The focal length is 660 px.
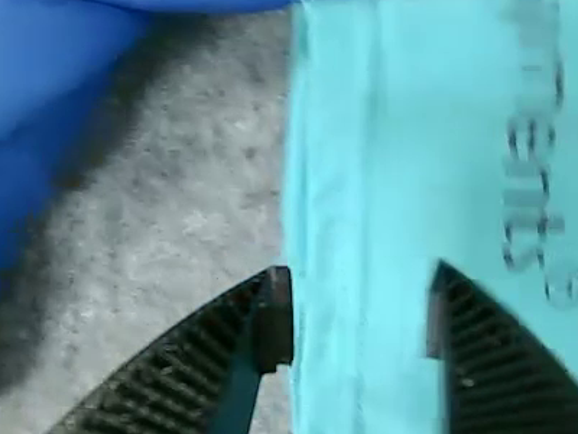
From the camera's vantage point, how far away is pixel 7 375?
0.21m

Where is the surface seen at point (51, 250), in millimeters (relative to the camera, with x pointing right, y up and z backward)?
(-72, -10, -203)

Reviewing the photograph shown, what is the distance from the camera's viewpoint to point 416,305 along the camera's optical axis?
0.632 feet

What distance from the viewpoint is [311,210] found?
19.2 centimetres

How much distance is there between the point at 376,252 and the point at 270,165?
4.0 cm

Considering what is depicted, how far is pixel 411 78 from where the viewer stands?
185 millimetres

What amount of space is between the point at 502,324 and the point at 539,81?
10.0 centimetres

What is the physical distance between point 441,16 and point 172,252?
10.5 cm

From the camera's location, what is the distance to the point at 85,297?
204 mm

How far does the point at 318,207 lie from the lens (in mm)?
192

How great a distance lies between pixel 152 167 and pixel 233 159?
0.080 ft

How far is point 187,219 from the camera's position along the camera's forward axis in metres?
0.20

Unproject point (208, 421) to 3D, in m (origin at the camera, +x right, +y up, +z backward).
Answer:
(-0.011, -0.027, -0.090)

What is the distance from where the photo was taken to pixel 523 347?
0.10 metres

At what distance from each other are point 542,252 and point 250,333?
0.366 ft

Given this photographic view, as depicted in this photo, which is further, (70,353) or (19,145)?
(70,353)

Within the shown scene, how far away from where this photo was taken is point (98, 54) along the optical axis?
0.497 ft

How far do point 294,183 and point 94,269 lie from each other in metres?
0.07

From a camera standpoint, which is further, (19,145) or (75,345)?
(75,345)

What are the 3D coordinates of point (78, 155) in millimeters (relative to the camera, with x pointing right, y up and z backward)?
(-63, 18, -199)
